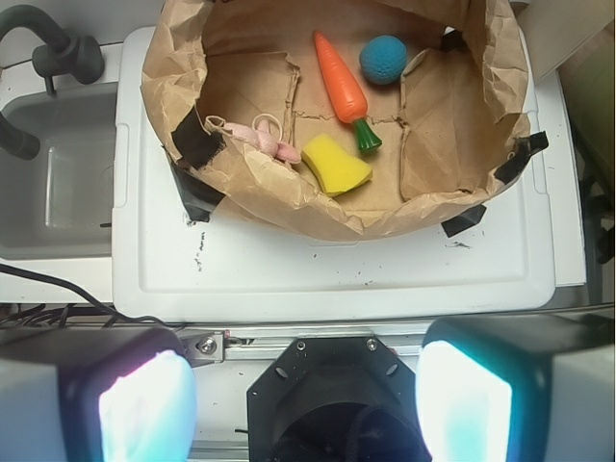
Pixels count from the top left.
Pick the nearer of the grey sink at x=58, y=184 and the carrot at x=342, y=85.
Answer:
The carrot
What's the camera's distance to the spot at pixel x=440, y=304? Roughly is fine.
Answer:
28 centimetres
What is the distance between the carrot at x=342, y=85 and the spot at pixel x=440, y=304, measured point to point? Roughly is fine.
Answer:
22 centimetres
